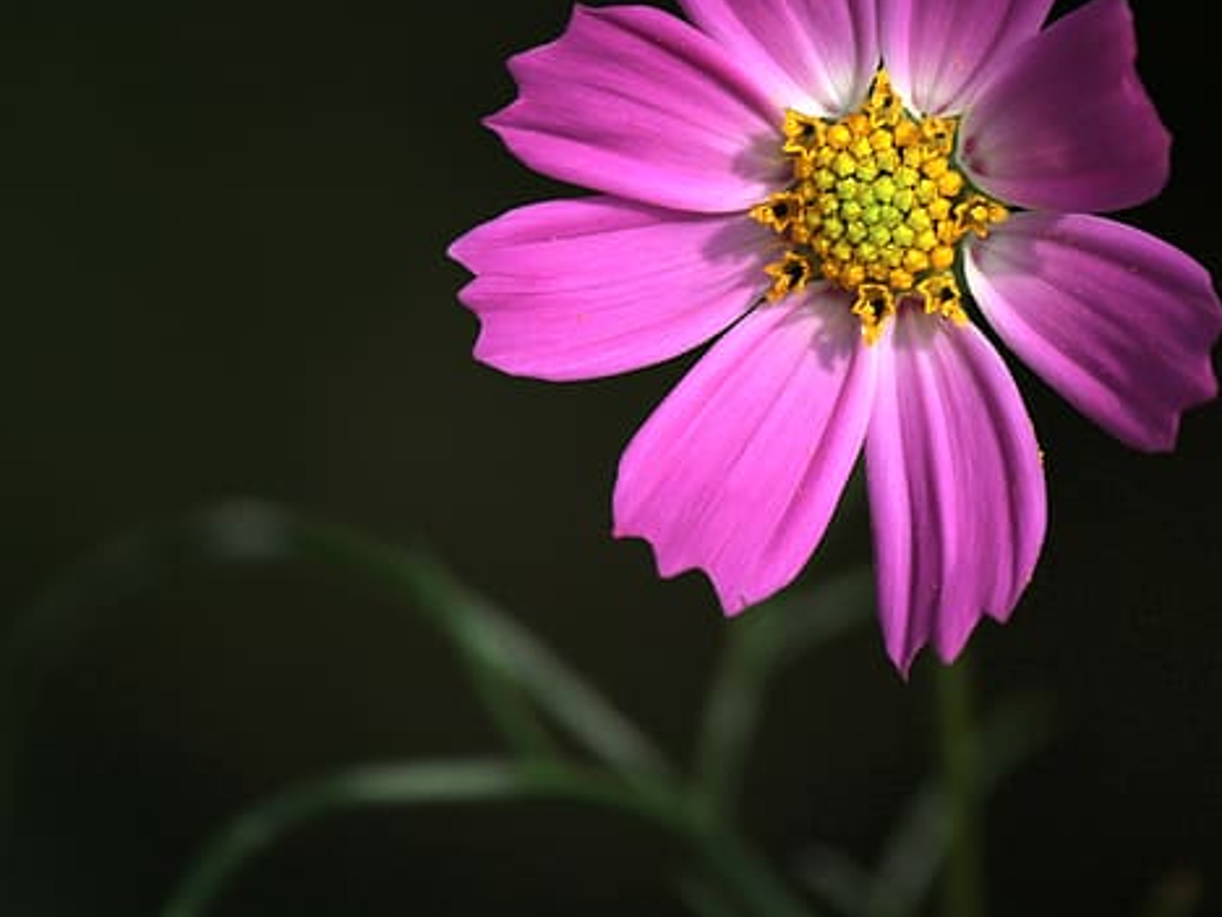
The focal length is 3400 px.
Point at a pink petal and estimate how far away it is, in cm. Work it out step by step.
Pixel: (949, 487)
Opposite edges: (946, 322), (949, 662)
Size in pixels = sqrt((949 - 946)**2 + (662 - 322)**2) = 340 px
Real size ~ 2.8 cm
Depth = focal length * real size / size in pixels = 3400 * 2.8 / 340 = 28.0 cm
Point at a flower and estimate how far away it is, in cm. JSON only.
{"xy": [849, 225], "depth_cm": 30.1}
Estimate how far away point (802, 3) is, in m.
0.30
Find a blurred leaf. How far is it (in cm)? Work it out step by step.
Pixel: (270, 542)
Opposite edges: (19, 625), (667, 761)
Size in pixels = sqrt((667 - 19)**2 + (761 - 625)**2) = 662 px
Real size ~ 5.8 cm
Depth = focal length * real size / size in pixels = 3400 * 5.8 / 662 = 29.8 cm
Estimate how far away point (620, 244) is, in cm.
29.4
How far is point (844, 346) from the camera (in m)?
0.30
